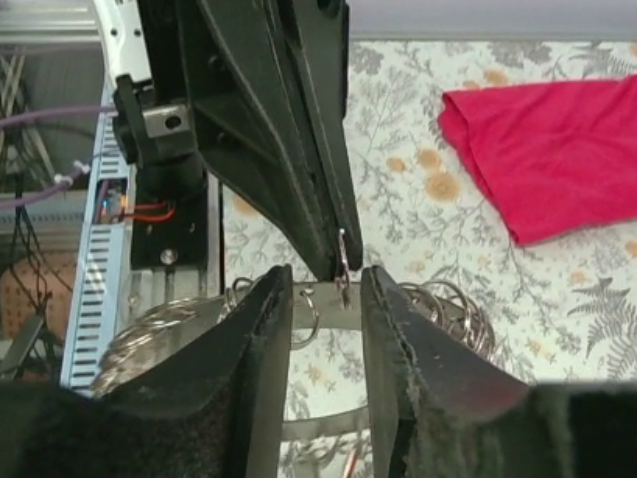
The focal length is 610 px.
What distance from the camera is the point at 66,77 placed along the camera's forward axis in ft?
2.315

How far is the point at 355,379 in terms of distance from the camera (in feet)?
1.717

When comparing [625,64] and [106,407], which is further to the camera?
[625,64]

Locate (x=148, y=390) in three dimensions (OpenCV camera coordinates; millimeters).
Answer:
(-21, 19, 77)

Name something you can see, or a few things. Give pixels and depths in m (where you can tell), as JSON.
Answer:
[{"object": "red key", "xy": [351, 470], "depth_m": 0.480}, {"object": "band", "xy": [320, 425]}]

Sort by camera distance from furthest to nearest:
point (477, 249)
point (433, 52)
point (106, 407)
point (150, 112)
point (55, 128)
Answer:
1. point (433, 52)
2. point (55, 128)
3. point (477, 249)
4. point (150, 112)
5. point (106, 407)

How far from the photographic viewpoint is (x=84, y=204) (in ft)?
1.985

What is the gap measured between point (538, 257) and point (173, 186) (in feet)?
1.200

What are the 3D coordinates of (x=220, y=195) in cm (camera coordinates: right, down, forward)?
(-10.0, -4.5, 62.4)

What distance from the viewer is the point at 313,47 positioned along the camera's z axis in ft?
0.577

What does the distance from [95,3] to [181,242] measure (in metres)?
0.220

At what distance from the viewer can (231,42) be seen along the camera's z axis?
0.557 ft

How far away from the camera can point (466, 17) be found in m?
0.847

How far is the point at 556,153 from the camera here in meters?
0.665

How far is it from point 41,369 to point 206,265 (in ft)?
0.528

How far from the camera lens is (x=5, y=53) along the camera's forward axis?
2.355ft

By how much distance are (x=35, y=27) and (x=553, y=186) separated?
2.104 feet

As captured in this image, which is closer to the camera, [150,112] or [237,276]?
[150,112]
